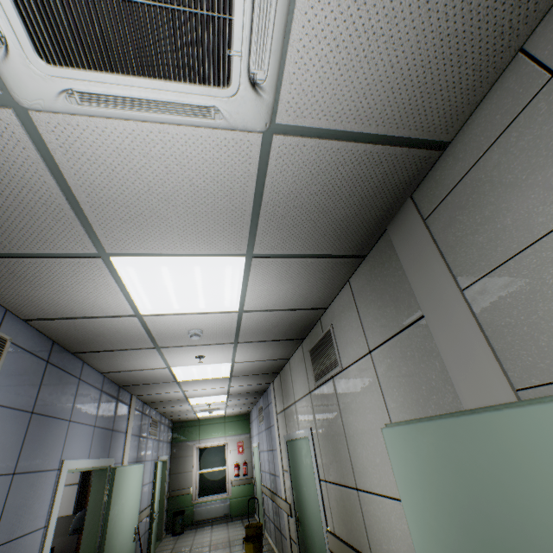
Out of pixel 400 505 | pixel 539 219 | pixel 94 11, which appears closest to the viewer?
pixel 94 11

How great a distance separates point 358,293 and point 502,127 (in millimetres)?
1535

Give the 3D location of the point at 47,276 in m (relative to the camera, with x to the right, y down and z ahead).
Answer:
(-1.68, 0.00, 2.02)

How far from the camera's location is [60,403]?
10.4ft

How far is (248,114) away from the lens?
1.17m

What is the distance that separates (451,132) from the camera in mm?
1421

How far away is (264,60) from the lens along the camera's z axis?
102cm

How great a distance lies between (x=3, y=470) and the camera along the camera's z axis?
230 cm

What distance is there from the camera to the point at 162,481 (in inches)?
360

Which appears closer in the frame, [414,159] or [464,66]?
[464,66]

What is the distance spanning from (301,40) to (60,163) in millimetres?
1198

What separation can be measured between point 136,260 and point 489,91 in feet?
7.35

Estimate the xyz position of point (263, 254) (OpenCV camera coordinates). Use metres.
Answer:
(-0.10, -0.17, 2.14)

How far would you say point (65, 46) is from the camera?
0.91m

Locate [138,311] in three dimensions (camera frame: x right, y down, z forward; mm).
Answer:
(-1340, 340, 2688)

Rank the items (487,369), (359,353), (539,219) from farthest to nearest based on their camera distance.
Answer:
1. (359,353)
2. (487,369)
3. (539,219)

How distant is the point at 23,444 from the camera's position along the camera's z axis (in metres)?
2.55

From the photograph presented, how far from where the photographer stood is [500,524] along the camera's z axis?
1.06 meters

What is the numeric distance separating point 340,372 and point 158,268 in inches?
80.3

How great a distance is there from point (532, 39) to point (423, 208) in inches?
31.5

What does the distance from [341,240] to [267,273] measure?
2.22 ft

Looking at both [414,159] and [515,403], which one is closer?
[515,403]

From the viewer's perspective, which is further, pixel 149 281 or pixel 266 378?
pixel 266 378
